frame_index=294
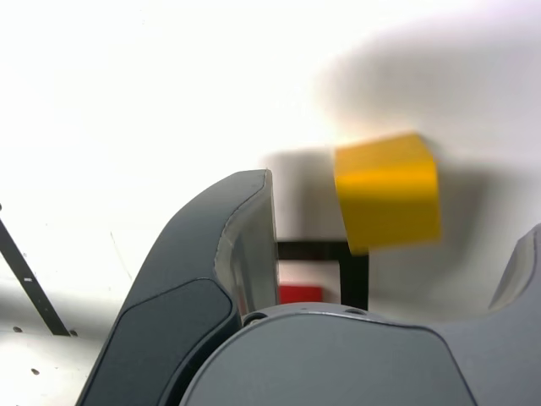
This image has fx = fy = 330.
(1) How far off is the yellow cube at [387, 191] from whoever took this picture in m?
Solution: 0.138 m.
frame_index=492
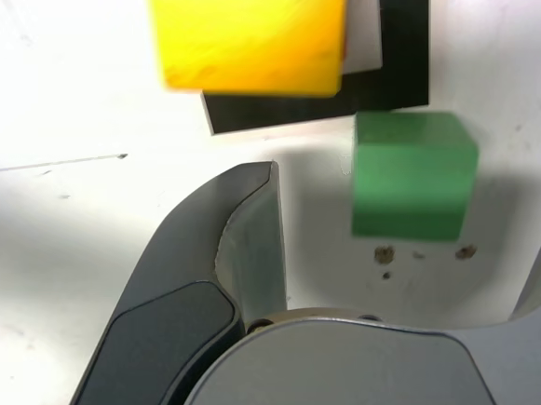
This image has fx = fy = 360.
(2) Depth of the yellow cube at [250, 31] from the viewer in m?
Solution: 0.073 m.
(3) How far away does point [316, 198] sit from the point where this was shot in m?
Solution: 0.182 m.
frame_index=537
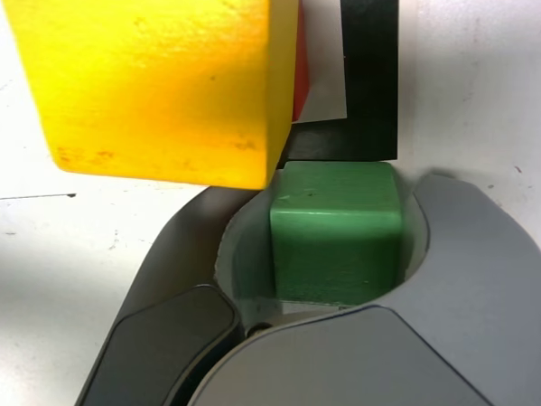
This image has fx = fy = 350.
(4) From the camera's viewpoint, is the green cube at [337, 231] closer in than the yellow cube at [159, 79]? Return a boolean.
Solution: False
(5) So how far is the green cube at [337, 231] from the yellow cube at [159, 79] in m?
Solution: 0.069 m.
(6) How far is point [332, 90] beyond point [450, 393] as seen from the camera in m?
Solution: 0.077 m.
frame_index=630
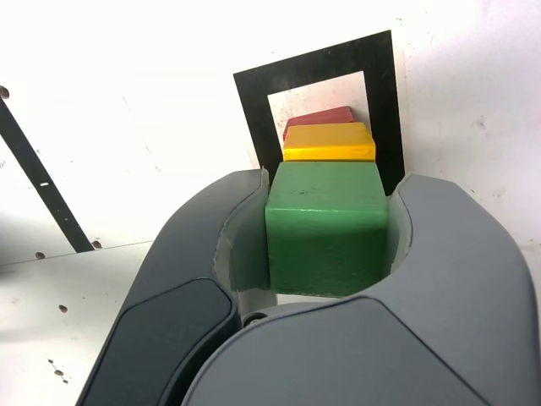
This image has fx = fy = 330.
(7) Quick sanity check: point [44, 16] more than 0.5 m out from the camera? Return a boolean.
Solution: False
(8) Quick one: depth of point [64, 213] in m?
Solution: 0.279 m.
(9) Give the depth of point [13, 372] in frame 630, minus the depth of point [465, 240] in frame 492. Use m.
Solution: 0.226 m.
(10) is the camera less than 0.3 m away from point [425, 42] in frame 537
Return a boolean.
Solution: True
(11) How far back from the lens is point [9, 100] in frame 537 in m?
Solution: 0.150 m.
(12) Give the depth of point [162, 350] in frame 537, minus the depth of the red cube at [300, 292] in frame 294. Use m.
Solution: -0.164 m.
